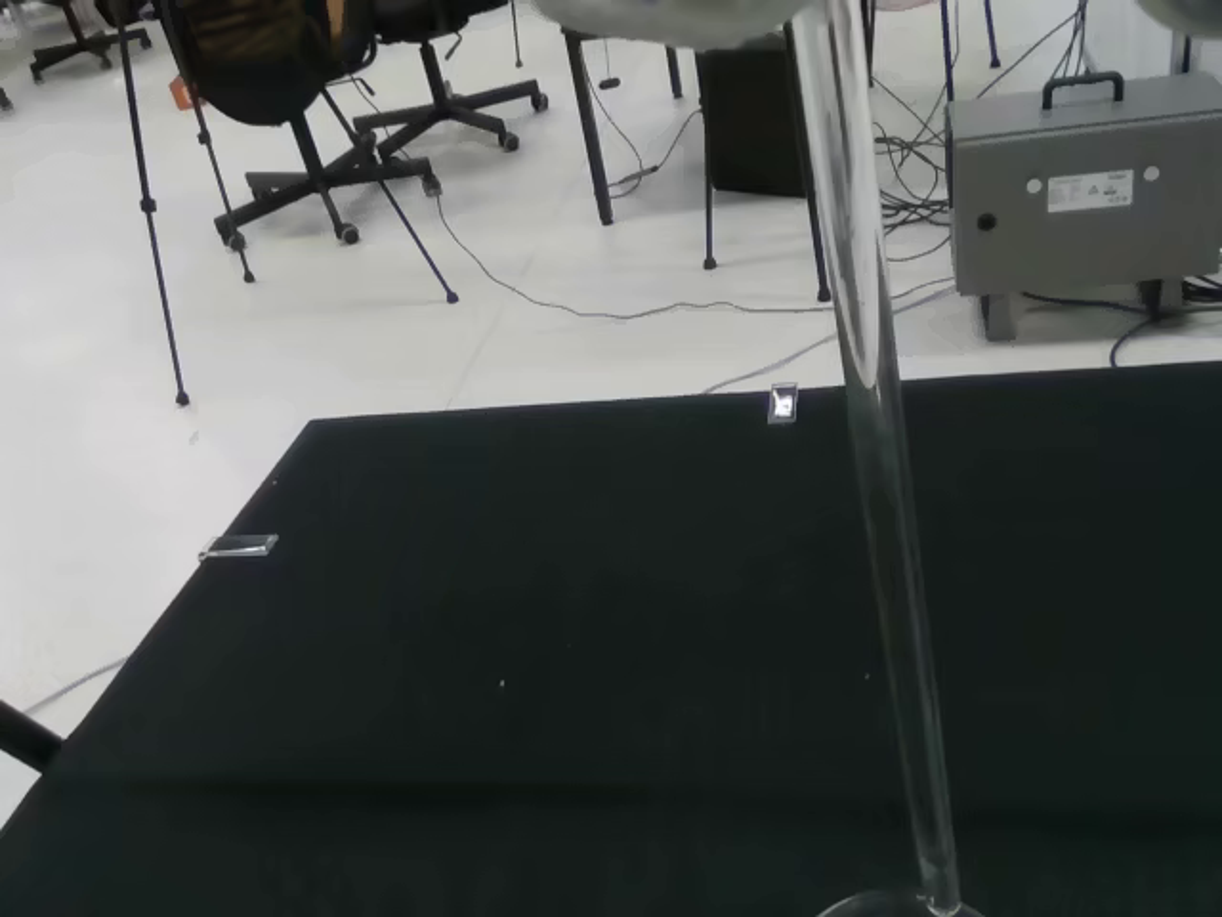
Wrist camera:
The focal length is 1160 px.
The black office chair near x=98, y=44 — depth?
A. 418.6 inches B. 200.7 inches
B.

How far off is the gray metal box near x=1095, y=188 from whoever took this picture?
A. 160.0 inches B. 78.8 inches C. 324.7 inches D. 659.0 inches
B.

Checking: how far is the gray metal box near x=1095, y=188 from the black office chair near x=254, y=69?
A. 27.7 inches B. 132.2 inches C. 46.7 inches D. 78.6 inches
D.

